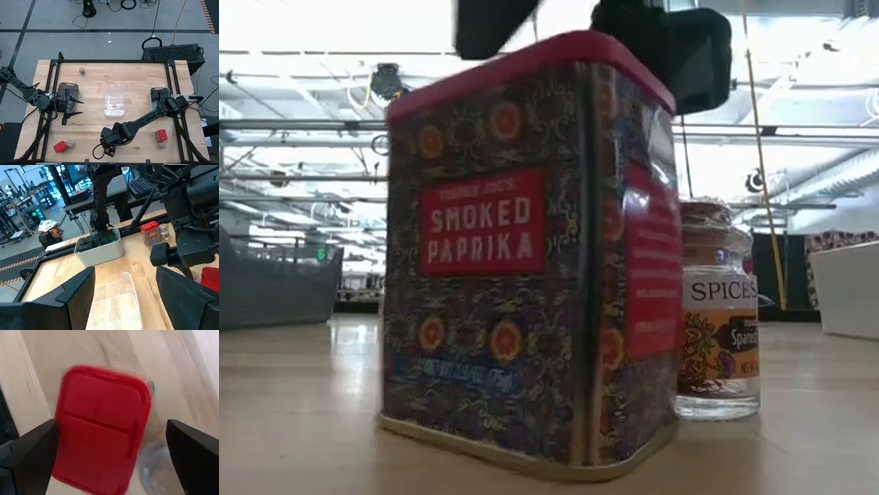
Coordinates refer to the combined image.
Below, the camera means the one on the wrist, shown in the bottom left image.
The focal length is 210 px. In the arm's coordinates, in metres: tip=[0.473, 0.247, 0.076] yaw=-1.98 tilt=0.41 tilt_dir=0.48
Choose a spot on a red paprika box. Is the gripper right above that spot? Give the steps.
Red paprika box: pixel (101, 429)
Where the gripper would land: (113, 425)
Error right in the image: about -0.004 m
Error up in the image: about 0.000 m
Image right, in the arm's axes = (cos(yaw), sin(yaw)) = (cos(-1.98), sin(-1.98)) = (-0.398, -0.917)
Image up, in the arm's axes = (-sin(yaw), cos(yaw)) = (0.917, -0.398)
Move = error right * image right + error up * image up = -0.004 * (-0.398, -0.917) + 0.000 * (0.917, -0.398) = (0.002, 0.004) m
New position = tip + move = (0.473, 0.247) + (0.002, 0.004) = (0.475, 0.251) m
Length of the move = sqrt(0.002^2 + 0.004^2) = 0.004 m
Lined up (within 0.02 m)? 0.004 < 0.02, so yes
